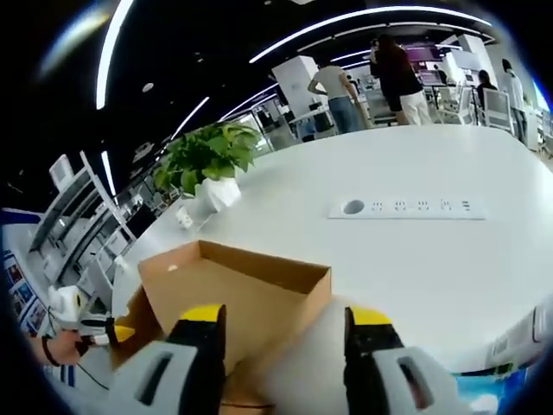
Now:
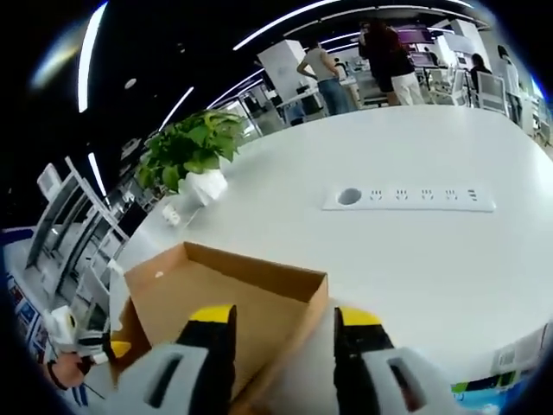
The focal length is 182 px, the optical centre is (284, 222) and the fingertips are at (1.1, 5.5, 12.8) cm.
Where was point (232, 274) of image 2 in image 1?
[242, 270]
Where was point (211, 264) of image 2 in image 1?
[223, 262]
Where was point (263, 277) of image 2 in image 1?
[269, 272]
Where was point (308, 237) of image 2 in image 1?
[316, 239]
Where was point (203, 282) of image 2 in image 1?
[214, 277]
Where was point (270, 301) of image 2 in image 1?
[273, 293]
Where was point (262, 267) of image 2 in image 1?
[271, 263]
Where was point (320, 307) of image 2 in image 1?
[323, 300]
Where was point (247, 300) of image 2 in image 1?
[251, 293]
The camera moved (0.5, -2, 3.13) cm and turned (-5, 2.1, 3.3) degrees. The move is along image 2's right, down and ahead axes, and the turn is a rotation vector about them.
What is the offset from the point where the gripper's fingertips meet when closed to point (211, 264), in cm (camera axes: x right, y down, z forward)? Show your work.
Match in image 1: (223, 262)
Lens distortion: too large to triangulate
Depth ≈ 28.5 cm
Right of the camera ≈ -12.4 cm
Down from the camera ≈ 7.2 cm
From the fingertips = (right, down, depth) − fingertips = (-12.4, 7.2, 28.5) − (1.1, 5.5, 12.8) = (-13.5, 1.7, 15.7) cm
Between the fingers? no
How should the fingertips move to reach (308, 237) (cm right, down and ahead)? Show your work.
Match in image 1: (316, 239)
Lens distortion: too large to triangulate
Depth ≈ 26.7 cm
Right of the camera = (x − centre x) × depth ÷ focal length = (308 − 284) × 26.7 ÷ 182 = 3.5 cm
Down from the camera = (y − centre y) × depth ÷ focal length = (237 − 222) × 26.7 ÷ 182 = 2.2 cm
From the fingertips = (right, down, depth) − fingertips = (3.5, 2.2, 26.7) − (1.1, 5.5, 12.8) = (2.4, -3.3, 13.9) cm
Between the fingers? no
